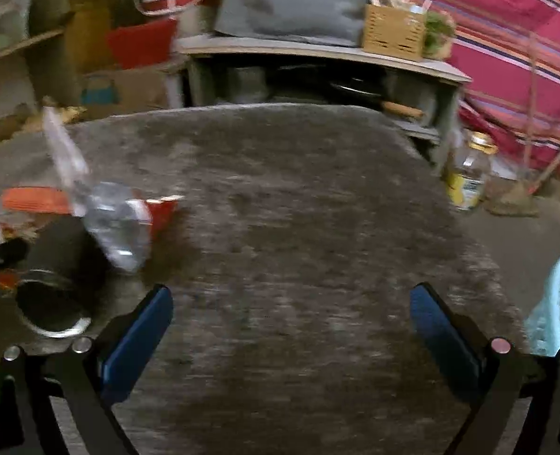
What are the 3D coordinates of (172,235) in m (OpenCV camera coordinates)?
(-0.088, 0.008, 0.228)

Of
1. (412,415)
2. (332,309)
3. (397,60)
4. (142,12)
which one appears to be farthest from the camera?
(142,12)

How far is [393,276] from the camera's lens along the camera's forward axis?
0.195m

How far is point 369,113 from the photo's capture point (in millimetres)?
389

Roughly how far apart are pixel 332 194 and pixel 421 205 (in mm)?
85

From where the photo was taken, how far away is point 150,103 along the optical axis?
634 mm

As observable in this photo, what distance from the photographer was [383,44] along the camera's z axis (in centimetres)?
58.1

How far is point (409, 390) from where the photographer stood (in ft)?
0.440

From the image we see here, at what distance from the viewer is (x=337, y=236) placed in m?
0.225

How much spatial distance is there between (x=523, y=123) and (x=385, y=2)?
877 millimetres

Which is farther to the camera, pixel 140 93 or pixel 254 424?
pixel 140 93

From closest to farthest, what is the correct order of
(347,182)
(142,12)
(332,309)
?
(332,309) → (347,182) → (142,12)

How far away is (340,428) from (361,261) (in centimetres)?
12.0

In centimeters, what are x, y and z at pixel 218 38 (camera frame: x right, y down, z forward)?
(-20.5, -59.8, 77.1)

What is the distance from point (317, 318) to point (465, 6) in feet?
3.832

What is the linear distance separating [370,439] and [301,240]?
15.1 centimetres

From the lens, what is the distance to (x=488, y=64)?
0.788m

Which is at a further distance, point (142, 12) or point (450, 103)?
point (142, 12)

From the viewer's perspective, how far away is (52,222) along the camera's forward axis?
6.74 inches

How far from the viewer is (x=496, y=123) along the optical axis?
93.3cm

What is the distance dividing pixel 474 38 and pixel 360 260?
112.6 cm

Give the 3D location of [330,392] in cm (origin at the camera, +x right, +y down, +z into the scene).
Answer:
(2.7, 9.1, 14.0)

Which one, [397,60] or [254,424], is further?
[397,60]
